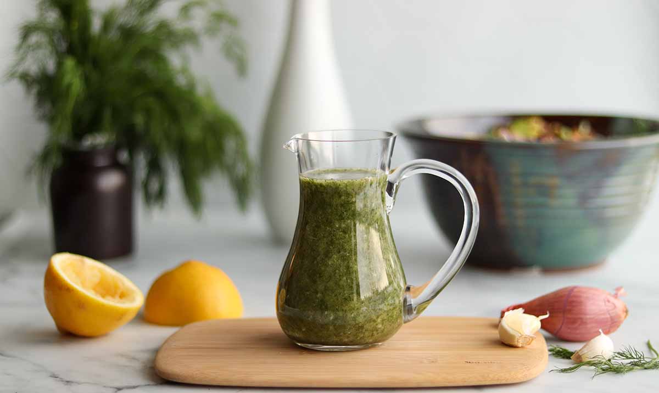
I'm curious how wide the dark ceramic pot at pixel column 92, row 203 is.
Answer:
2.6 inches
Estimate the true distance between the peeled garlic clove at pixel column 518, row 327 and the glass pitcher at pixel column 355, row 243.
Answer:
4.6 inches
i wonder if the peeled garlic clove at pixel column 518, row 327 is wider than 1.7 inches
Answer:
no
What is the longest measurement of the yellow lemon at pixel column 191, row 296?
Answer:
2.5 inches
With the gripper opened to 3 inches, will the glass pitcher at pixel column 355, row 243 fit between the fingers?
Answer:
no
